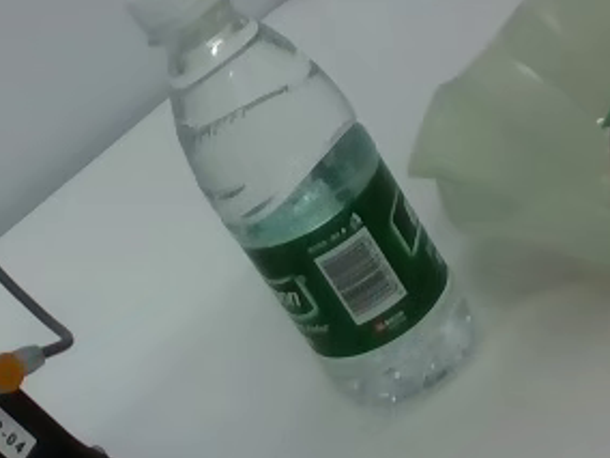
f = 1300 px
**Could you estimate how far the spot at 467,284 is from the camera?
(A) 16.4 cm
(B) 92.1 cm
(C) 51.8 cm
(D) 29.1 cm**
(C)

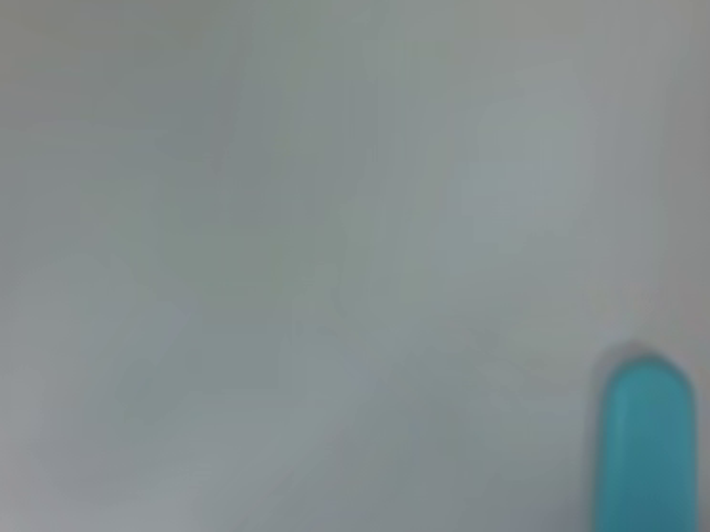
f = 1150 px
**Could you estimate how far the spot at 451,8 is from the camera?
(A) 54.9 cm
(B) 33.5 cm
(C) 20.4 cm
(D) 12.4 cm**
(C)

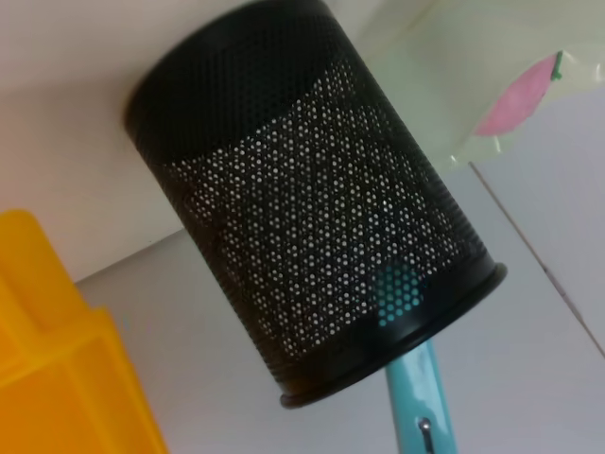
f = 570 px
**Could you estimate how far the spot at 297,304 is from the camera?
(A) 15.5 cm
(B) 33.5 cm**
(A)

